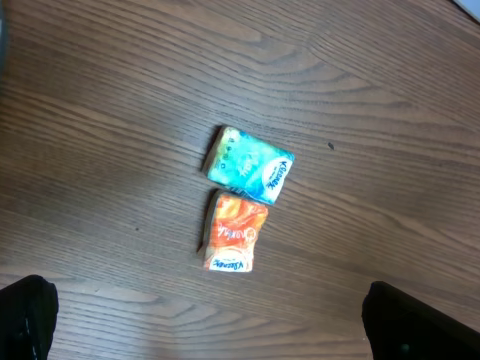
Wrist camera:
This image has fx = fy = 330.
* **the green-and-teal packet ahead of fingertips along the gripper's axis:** 0.207 m
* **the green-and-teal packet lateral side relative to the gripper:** right
